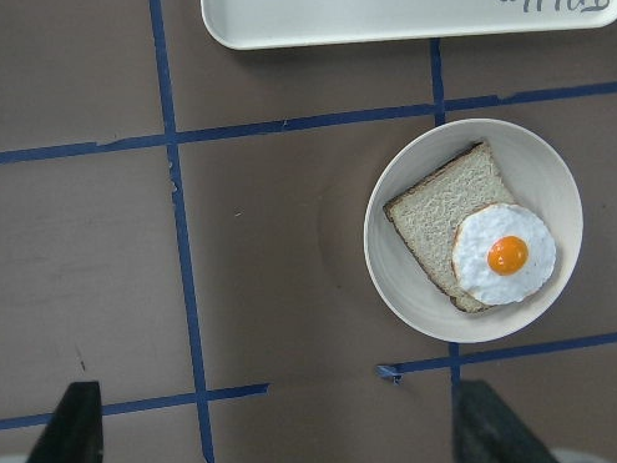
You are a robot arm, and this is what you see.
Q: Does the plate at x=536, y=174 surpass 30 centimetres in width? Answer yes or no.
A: No
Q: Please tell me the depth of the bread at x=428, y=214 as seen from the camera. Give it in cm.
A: 50.8 centimetres
